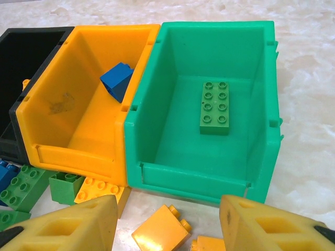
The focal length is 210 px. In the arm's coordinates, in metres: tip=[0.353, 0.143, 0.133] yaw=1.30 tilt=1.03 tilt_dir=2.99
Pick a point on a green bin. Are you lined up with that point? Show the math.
Green bin: pixel (209, 178)
Going straight down, the gripper lands at: (191, 229)
Error right in the image ≈ 0.020 m
Error up in the image ≈ 0.037 m
Image right, in the arm's axes = (cos(yaw), sin(yaw)) = (cos(1.30), sin(1.30)) = (0.267, 0.964)
Image up, in the arm's axes = (-sin(yaw), cos(yaw)) = (-0.964, 0.267)
Move = error right × image right + error up × image up = 0.020 × (0.267, 0.964) + 0.037 × (-0.964, 0.267) = (-0.030, 0.029) m
Goal = tip + move = (0.353, 0.143) + (-0.030, 0.029) = (0.323, 0.172) m
Distance to move = √((-0.030)² + 0.029²) = 0.042 m
Lined up (within 0.02 m)? 0.042 ≥ 0.02, so no
